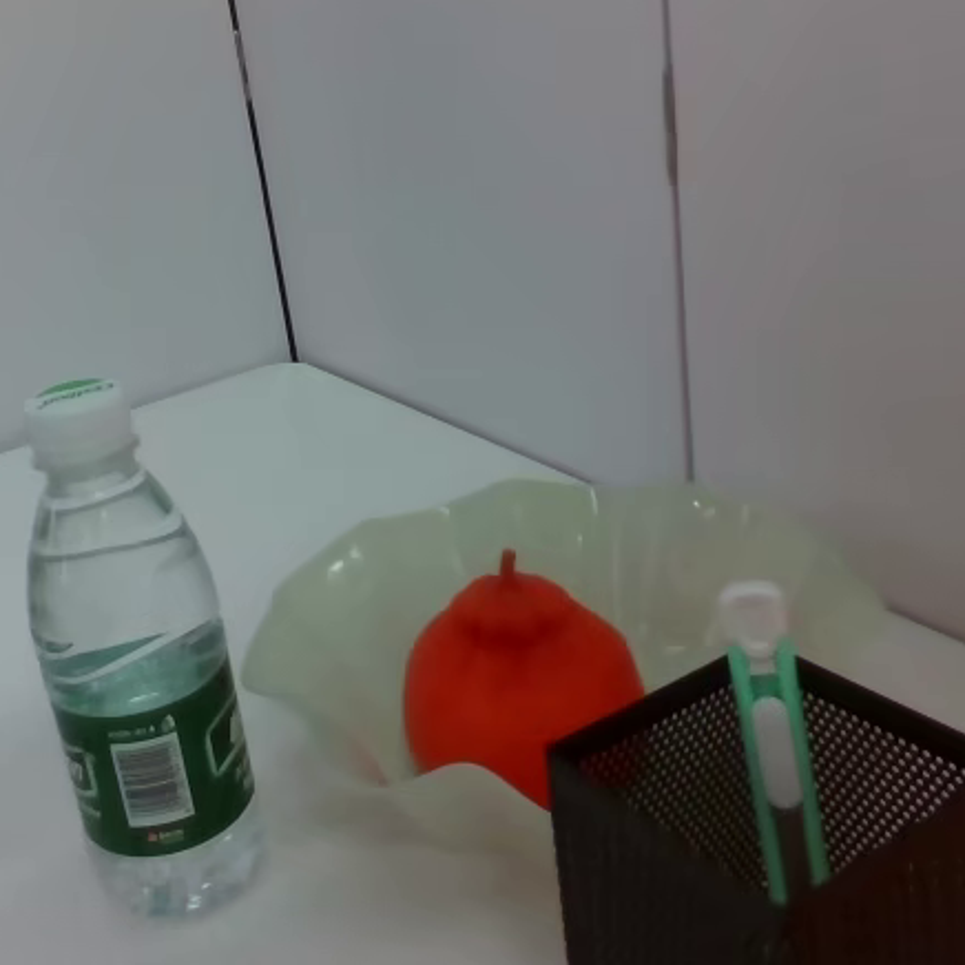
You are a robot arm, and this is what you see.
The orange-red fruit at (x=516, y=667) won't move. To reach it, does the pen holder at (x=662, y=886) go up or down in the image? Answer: Up.
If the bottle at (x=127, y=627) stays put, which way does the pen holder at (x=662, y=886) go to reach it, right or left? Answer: Left.
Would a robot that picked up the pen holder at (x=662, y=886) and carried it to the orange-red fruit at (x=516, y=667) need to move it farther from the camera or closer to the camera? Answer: Farther.
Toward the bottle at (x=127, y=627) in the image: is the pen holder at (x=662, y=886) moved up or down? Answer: Up.
